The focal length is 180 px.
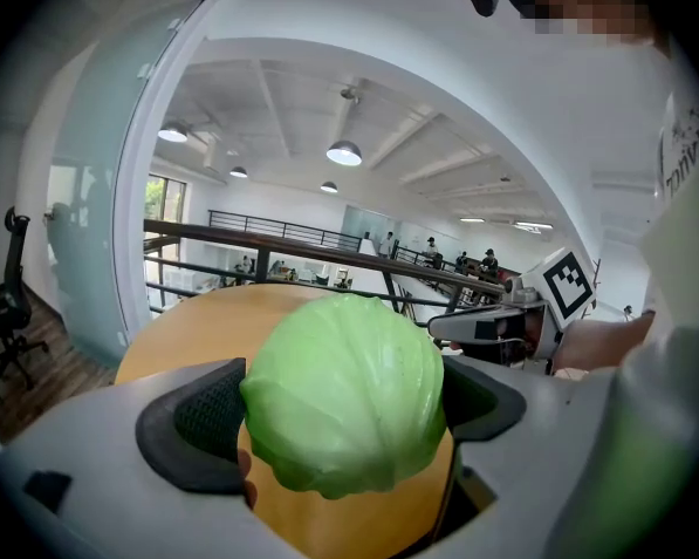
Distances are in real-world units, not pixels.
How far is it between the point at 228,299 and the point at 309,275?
5.375 meters

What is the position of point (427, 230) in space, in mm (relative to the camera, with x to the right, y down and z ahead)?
(3278, -2033, 6888)

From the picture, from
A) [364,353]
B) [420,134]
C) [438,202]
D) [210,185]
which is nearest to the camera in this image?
[364,353]

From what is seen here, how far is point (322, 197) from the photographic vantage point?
5.929 meters

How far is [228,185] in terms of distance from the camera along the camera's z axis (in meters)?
5.060

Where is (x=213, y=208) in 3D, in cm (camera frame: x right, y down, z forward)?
(-495.1, -259.5, 517.0)

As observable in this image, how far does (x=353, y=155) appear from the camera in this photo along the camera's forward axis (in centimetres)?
214.6

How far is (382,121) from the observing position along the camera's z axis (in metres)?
3.087

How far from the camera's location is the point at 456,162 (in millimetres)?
3530

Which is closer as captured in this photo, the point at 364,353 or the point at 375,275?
the point at 364,353

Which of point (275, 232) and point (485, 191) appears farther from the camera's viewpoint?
point (275, 232)

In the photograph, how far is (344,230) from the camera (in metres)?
6.396

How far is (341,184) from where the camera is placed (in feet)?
19.274

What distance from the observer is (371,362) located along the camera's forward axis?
2.64 inches

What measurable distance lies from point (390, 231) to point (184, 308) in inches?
269.84

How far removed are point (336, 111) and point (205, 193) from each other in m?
5.039

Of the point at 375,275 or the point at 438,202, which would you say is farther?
the point at 438,202

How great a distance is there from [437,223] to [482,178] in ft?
10.223

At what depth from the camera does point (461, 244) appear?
280.75 inches

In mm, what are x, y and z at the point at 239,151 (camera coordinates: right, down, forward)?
(-3242, -3784, 3971)

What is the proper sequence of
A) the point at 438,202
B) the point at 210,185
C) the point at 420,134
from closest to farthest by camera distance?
the point at 420,134 < the point at 210,185 < the point at 438,202

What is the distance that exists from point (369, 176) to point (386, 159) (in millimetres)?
1119

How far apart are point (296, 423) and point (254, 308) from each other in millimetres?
667
